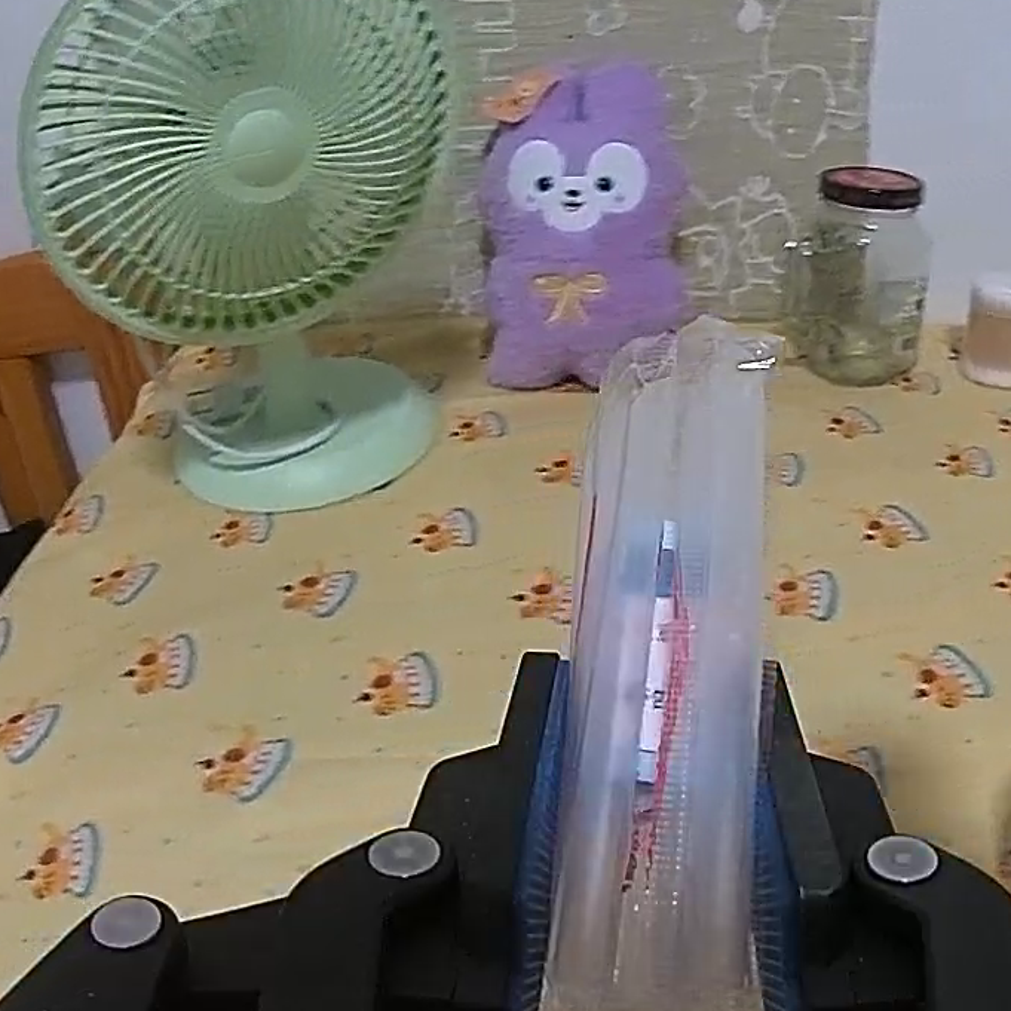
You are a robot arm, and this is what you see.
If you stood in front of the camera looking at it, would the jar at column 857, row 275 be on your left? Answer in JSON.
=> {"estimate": "yes"}
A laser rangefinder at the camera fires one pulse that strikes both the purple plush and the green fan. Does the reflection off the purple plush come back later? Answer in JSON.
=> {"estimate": "yes"}
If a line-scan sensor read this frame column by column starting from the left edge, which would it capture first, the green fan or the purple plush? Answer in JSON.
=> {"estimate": "the green fan"}
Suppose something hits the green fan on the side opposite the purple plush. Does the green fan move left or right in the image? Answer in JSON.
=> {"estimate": "right"}
